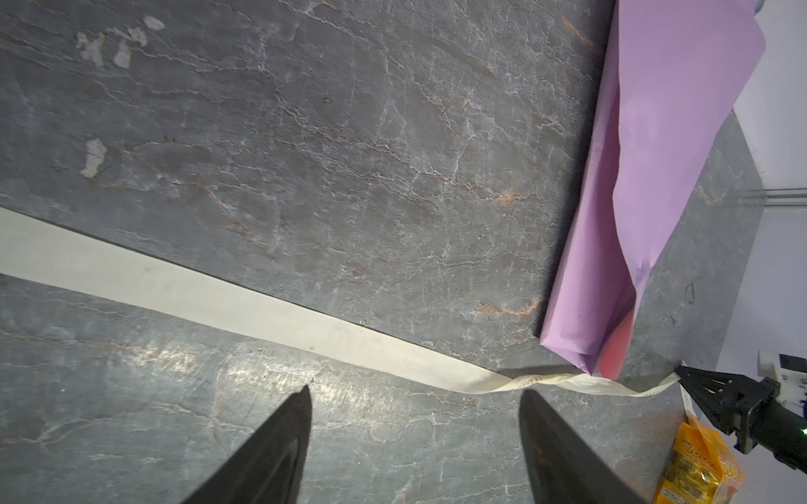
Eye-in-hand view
Toward which side of the frame must the ribbon seen at (219, 298) be moved to get to the bouquet seen at (633, 174)? Pick left or right.
a. right
b. left
Answer: a. right
If the robot picked up the bouquet seen at (633, 174) and set it down at the ribbon seen at (219, 298), would the object move farther from the camera or closer to the camera?
a. closer
b. farther
Answer: a. closer
To drag the ribbon seen at (219, 298) across to the bouquet seen at (633, 174), does it go up or down in the image?
a. up
b. down
Answer: a. up
